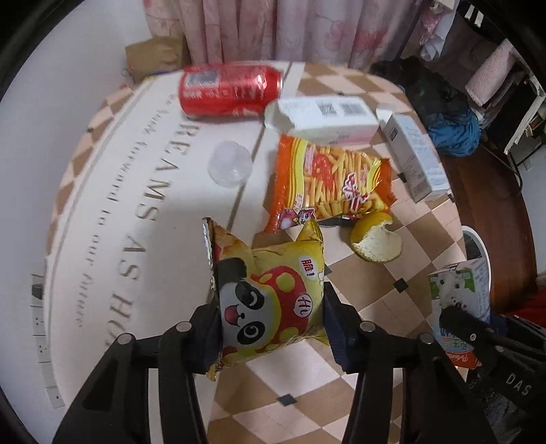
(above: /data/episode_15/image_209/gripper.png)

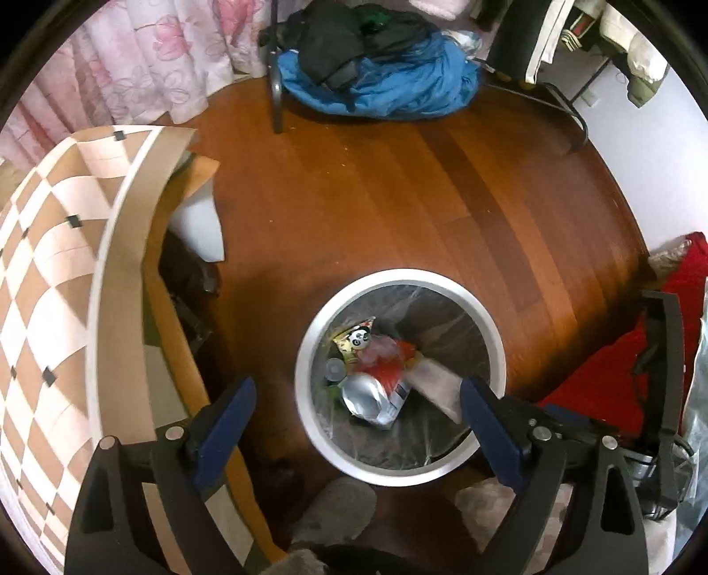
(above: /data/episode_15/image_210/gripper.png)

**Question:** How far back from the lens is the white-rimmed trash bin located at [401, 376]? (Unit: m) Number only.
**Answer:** 0.438

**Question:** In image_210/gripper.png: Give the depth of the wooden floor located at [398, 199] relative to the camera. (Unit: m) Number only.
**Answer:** 0.643

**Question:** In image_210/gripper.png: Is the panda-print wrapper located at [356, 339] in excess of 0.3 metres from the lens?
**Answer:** Yes.

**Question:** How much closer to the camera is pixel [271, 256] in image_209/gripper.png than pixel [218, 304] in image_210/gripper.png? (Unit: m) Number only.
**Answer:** 0.434

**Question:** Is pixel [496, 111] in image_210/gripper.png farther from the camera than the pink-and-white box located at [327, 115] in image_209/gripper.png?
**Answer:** Yes.

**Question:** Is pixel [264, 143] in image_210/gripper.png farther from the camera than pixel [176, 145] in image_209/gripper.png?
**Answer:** Yes.

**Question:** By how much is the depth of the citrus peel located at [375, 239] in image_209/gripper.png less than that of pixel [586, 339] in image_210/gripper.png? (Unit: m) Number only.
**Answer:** 0.472

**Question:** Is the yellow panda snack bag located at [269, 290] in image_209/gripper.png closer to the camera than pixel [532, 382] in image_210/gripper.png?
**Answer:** Yes.

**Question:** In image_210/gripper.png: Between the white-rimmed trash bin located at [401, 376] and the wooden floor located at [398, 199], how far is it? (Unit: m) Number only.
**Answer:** 0.433

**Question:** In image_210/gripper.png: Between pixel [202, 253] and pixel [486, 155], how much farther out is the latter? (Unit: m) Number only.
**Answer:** 0.281

